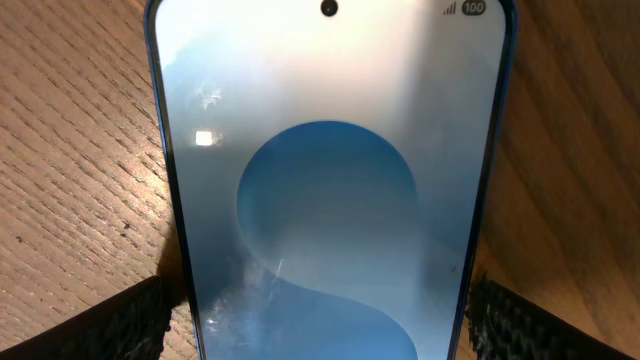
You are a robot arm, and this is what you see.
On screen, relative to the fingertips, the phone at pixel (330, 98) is higher.
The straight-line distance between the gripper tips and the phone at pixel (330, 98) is 6 centimetres.
